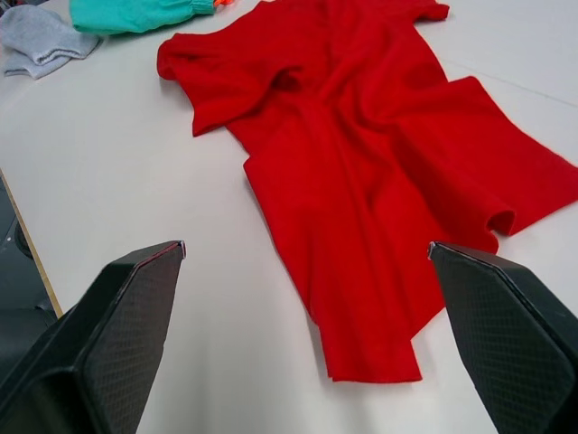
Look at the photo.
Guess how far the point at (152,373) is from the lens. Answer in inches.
about 3 in
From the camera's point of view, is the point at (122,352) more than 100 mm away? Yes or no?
no
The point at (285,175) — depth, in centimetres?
about 27 cm
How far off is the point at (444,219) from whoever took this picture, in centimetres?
about 23 cm
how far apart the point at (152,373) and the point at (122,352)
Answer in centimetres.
about 2 cm
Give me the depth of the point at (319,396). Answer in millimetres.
about 182 mm
